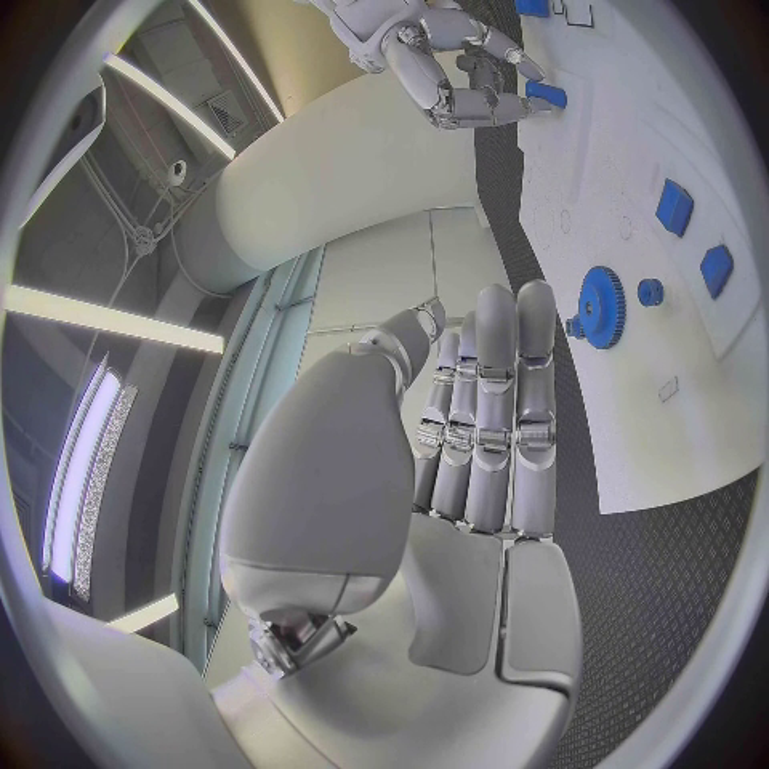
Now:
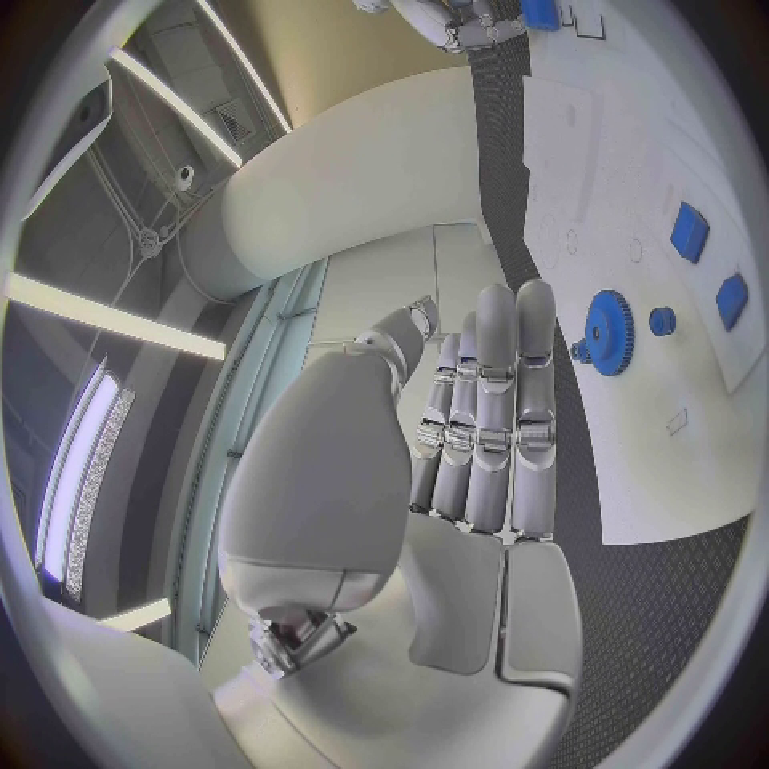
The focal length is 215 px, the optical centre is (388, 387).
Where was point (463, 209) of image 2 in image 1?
[460, 193]
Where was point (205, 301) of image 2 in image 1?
[202, 296]
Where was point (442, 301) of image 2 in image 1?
[441, 286]
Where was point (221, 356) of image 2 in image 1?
[220, 349]
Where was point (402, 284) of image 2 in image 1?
[400, 269]
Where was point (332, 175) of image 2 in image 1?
[327, 163]
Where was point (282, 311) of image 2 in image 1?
[279, 301]
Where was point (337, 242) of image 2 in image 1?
[333, 230]
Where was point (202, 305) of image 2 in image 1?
[199, 299]
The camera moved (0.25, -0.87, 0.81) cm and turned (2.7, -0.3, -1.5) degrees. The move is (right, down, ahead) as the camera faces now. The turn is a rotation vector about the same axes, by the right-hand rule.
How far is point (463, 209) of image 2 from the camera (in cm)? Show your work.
Match in image 1: (460, 193)
Lens distortion: too large to triangulate
Depth by eye ≈ 106.6 cm
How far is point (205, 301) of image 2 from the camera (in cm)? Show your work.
Match in image 1: (202, 296)
Lens distortion: too large to triangulate
Depth by eye ≈ 148.7 cm
